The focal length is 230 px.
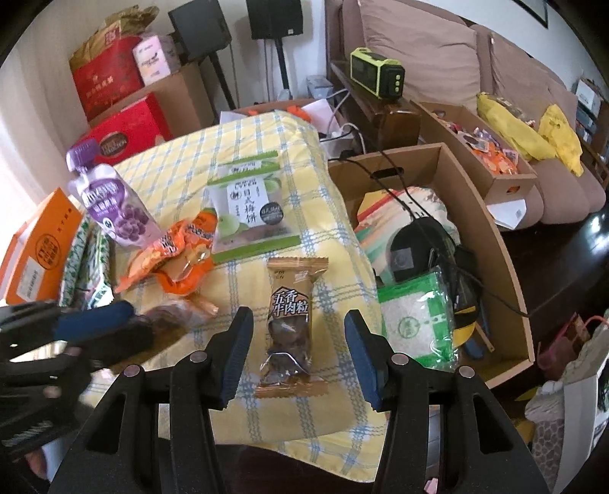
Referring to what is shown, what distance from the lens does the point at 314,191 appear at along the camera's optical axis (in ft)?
0.660

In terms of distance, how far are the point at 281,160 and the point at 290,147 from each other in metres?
0.028

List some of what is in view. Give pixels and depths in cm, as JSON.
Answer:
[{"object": "open cardboard box", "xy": [495, 236], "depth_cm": 24.1}]

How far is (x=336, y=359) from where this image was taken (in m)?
0.124

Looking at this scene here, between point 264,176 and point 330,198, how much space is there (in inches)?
2.38

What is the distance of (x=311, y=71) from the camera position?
824mm

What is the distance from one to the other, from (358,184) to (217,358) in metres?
0.399

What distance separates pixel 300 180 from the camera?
0.694ft

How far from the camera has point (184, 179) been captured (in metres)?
0.245

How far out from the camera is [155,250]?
0.158 m

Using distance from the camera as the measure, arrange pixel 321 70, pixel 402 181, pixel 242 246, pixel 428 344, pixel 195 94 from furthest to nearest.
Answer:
pixel 321 70
pixel 195 94
pixel 402 181
pixel 428 344
pixel 242 246

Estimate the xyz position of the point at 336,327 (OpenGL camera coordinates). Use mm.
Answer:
(23, -46, -135)

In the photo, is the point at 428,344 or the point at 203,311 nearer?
the point at 203,311

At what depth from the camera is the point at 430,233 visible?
1.110ft

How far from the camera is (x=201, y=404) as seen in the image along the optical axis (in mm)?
56

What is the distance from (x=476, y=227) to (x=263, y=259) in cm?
32.8

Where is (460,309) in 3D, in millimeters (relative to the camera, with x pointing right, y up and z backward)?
(242, -86, -282)

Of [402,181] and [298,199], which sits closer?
[298,199]
